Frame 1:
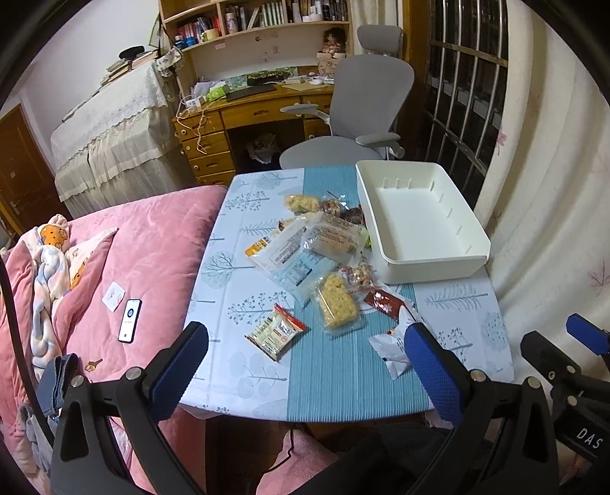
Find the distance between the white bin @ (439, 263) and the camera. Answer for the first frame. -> Roughly 36.2 centimetres
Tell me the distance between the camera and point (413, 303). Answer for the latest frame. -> Roughly 41.2 centimetres
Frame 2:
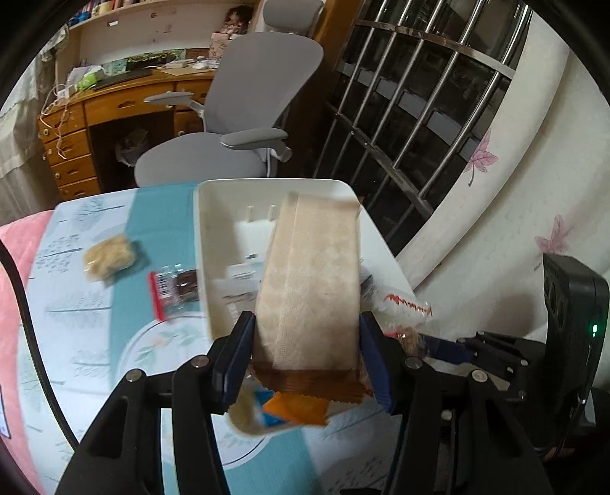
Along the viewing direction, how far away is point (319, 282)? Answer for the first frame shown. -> Roughly 43.2 centimetres
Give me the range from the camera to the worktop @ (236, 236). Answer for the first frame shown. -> Roughly 56.0 centimetres
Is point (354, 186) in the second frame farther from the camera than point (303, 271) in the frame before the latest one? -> Yes
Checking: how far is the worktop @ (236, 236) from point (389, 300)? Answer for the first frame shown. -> Roughly 37.7 centimetres
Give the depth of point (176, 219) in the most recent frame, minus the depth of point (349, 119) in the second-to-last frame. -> -67.4 centimetres
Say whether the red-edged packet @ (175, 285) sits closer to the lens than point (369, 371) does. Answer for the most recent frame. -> No
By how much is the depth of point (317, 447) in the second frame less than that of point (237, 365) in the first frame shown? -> 16.1 centimetres
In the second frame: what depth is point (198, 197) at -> Roughly 27.9 centimetres
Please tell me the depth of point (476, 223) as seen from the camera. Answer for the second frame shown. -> Roughly 26.5 centimetres
